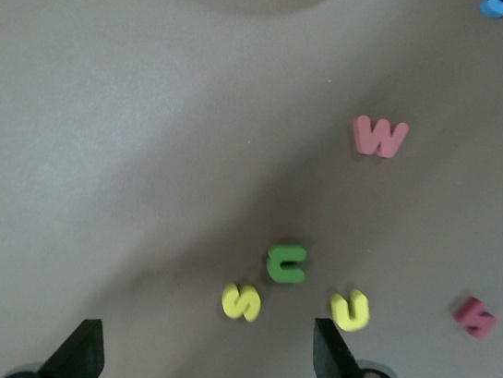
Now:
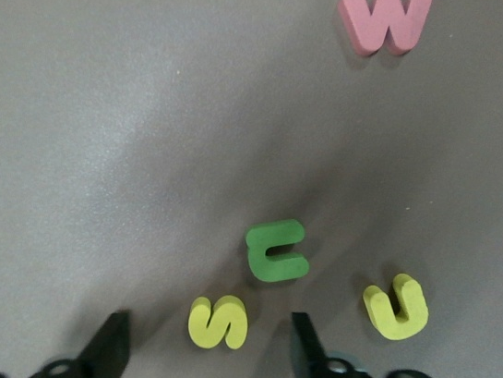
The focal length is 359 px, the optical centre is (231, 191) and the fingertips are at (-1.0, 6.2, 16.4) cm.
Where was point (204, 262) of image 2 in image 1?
[239, 262]
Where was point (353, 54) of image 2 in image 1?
[356, 152]
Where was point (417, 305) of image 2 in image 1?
[363, 311]
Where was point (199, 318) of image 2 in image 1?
[231, 298]
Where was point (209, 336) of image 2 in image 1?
[235, 311]
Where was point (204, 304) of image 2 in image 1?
[235, 289]
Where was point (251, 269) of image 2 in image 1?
[268, 272]
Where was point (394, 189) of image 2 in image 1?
[362, 238]
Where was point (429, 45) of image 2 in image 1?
[401, 155]
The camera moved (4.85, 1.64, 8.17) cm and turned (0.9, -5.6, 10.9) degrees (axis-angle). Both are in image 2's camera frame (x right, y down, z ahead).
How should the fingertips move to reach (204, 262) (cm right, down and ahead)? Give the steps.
Match in image 1: (239, 262)
Lens distortion: small
Corrected for the turn = (239, 262) rotated by (-0.9, 5.6, -10.9) degrees = (288, 262)
Disparity in x = 288 - 204 = 84 px
Pixels from centre = 288 - 231 = 57 px
Depth = (focal length * move right - pixels from centre * move ahead) / disparity = (359 * 4.85 - 57 * 8.17) / 84 = (1741.15 - 465.69) / 84 = 1275.46 / 84 = 15.2 cm
Right of the camera = (x - centre x) * depth / focal length = (204 - 231) * 15.2 / 359 = -1.1 cm
Down from the camera = (y - centre y) * depth / focal length = (262 - 191) * 15.2 / 359 = 3.0 cm
From the fingertips = (right, down, depth) - fingertips = (-1.1, 3.0, 15.2) - (-1.0, 6.2, 16.4) = (-0.1, -3.2, -1.2) cm
Is that point where the fingertips would close? no
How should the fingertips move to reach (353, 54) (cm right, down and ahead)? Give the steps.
Match in image 1: (356, 152)
Lens distortion: small
Corrected for the turn = (356, 152) rotated by (-0.9, 5.6, -10.9) degrees = (387, 129)
Disparity in y = 129 - 54 = 75 px
Pixels from centre = 129 - 191 = -62 px
Depth = (focal length * move down - pixels from centre * move ahead) / disparity = (359 * 1.64 - (-62) * 8.17) / 75 = (588.76 - (-506.54)) / 75 = 1095.3 / 75 = 14.6 cm
Right of the camera = (x - centre x) * depth / focal length = (353 - 231) * 14.6 / 359 = 5.0 cm
Down from the camera = (y - centre y) * depth / focal length = (54 - 191) * 14.6 / 359 = -5.6 cm
From the fingertips = (right, down, depth) - fingertips = (5.0, -5.6, 14.6) - (-1.0, 6.2, 16.4) = (6.0, -11.8, -1.8) cm
Is that point where the fingertips would close? no
